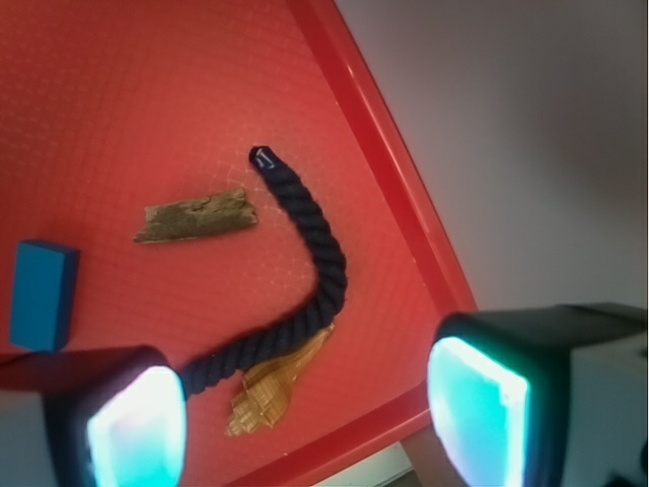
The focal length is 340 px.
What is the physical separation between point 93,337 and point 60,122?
128mm

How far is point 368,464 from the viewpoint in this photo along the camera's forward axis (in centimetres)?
21.8

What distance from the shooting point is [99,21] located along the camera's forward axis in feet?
0.592

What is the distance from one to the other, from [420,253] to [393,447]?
133 millimetres

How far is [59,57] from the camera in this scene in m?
0.179

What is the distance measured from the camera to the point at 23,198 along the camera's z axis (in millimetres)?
183

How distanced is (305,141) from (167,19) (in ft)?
0.352

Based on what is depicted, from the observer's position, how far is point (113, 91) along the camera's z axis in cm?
18.5

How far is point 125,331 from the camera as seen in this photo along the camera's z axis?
19.6 cm

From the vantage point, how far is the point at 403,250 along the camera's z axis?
0.699 ft

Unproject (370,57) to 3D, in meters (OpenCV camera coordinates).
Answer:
(0.036, -0.110, 0.189)

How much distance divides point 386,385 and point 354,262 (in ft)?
0.282

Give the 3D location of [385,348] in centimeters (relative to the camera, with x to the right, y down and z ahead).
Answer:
(5.1, 6.5, 21.7)

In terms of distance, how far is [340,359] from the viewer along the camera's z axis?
21.3 centimetres

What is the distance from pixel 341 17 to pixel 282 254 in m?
0.143

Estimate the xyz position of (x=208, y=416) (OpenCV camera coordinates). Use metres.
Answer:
(-0.063, 0.105, 0.205)

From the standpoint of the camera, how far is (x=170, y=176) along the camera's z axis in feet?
0.629

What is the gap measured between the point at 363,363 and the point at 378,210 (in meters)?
0.099
